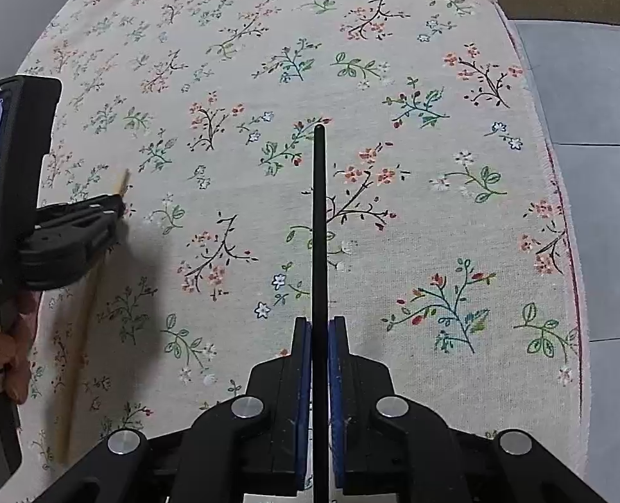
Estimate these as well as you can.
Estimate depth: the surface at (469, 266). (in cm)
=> Approximately 18.2 cm.
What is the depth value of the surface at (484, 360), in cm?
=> Approximately 16.3 cm.
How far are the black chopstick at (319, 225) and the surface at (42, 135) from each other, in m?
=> Approximately 0.128 m.
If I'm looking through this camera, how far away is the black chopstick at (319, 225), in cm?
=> Approximately 14.1 cm.
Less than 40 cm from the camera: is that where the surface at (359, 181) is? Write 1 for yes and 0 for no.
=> 1
